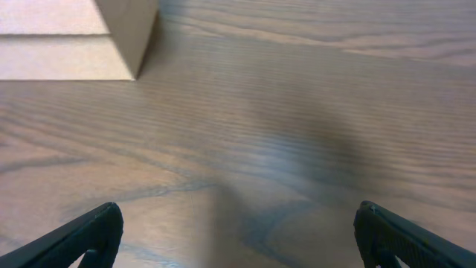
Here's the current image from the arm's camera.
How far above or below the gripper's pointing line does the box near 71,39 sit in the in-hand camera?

0.059 m up.

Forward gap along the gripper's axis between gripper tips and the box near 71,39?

Roughly 0.148 m.

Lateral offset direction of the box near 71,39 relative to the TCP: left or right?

Left.

